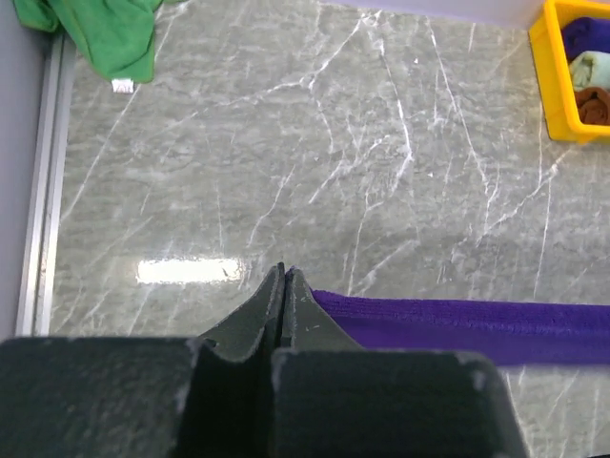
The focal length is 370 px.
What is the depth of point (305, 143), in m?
0.53
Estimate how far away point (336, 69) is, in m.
0.57
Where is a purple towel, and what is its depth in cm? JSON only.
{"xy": [585, 33], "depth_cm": 63.3}
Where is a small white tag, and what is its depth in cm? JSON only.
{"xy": [121, 86], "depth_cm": 49.0}
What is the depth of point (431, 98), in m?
0.59
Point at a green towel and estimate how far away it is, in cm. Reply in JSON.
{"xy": [589, 69], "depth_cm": 62.5}
